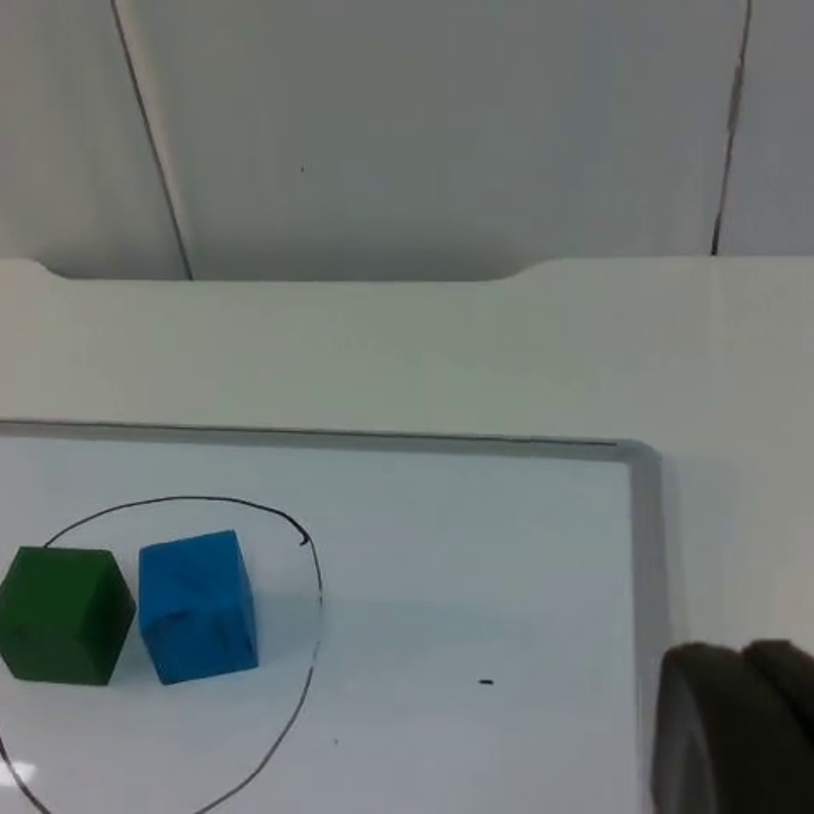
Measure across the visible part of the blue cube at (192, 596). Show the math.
True size ~ 6.9 cm
Edges: (182, 540), (208, 675)
Apparent size = sqrt((208 - 182)**2 + (675 - 540)**2) = 137 px
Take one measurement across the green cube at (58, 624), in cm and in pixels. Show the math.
True size ~ 6.7 cm
Edges: (54, 682), (64, 549)
Apparent size = sqrt((64 - 54)**2 + (682 - 549)**2) = 133 px
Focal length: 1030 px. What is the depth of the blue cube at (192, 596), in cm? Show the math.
Depth = focal length * true size / apparent size = 1030 * 6.9 / 137 = 51.9 cm
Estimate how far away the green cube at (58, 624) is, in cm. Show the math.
Depth = focal length * true size / apparent size = 1030 * 6.7 / 133 = 51.9 cm
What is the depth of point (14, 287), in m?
0.825
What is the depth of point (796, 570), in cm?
53.5
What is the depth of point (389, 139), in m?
0.726
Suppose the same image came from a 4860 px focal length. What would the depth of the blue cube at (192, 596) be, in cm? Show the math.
Depth = focal length * true size / apparent size = 4860 * 6.9 / 137 = 244.8 cm
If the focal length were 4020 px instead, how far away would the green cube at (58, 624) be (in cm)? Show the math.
Depth = focal length * true size / apparent size = 4020 * 6.7 / 133 = 202.5 cm
